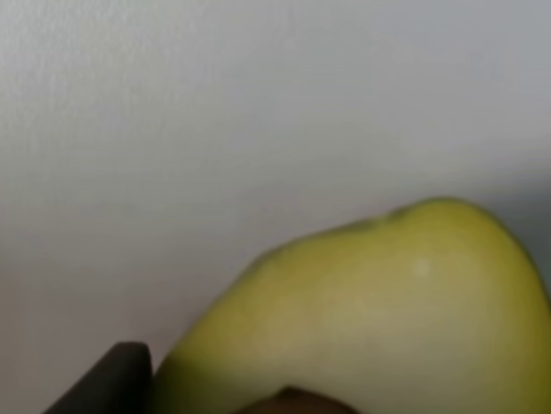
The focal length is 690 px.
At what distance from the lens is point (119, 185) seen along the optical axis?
0.380 feet

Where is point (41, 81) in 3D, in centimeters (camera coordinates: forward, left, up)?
(11.1, 3.7, 2.0)

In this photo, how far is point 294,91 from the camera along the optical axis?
0.348 feet

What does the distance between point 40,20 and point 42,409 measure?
58 millimetres

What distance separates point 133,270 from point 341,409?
0.048 m

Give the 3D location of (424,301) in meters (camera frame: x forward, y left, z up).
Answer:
(0.090, -0.019, -0.012)

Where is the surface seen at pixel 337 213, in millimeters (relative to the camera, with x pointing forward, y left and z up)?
(113, -10, -1)

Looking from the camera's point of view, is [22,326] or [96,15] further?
[22,326]

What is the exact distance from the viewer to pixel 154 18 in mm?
105

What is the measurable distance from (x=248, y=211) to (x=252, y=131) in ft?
0.046

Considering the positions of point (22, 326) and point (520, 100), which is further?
point (22, 326)

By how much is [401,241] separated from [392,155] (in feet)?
0.066

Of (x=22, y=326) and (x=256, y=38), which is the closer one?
(x=256, y=38)

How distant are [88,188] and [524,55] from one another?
0.237 feet

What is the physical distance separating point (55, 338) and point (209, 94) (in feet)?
0.181

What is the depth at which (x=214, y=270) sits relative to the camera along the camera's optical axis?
4.71 inches

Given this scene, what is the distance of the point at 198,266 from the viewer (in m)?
0.120

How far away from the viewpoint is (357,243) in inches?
3.75

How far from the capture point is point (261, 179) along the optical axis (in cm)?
11.2

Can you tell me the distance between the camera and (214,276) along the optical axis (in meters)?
0.120

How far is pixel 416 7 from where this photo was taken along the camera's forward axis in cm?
9.9
